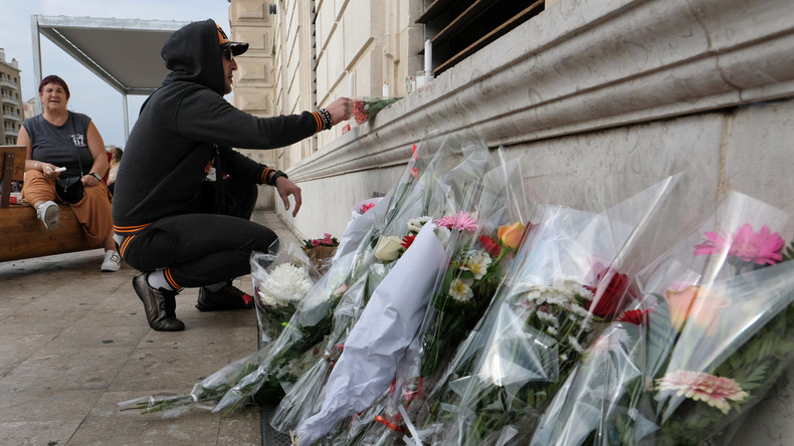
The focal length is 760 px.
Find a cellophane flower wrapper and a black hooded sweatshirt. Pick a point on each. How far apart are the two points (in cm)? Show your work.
Cellophane flower wrapper: pixel (197, 394), depth ≈ 155.2 cm
Black hooded sweatshirt: pixel (191, 135), depth ≈ 215.5 cm
Difference in the image plane ≈ 62.5 cm
Depth difference = 215.5 − 155.2 = 60.3 cm
Total distance = √(difference in the image plane² + depth difference²) = √(62.5² + 60.3²) = 86.8 cm
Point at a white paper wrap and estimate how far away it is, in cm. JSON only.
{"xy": [361, 224], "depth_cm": 151.5}
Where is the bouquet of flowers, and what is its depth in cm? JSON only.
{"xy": [361, 268], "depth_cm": 138.3}
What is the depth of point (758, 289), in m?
0.907
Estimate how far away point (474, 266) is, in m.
1.178
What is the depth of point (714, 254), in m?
0.950
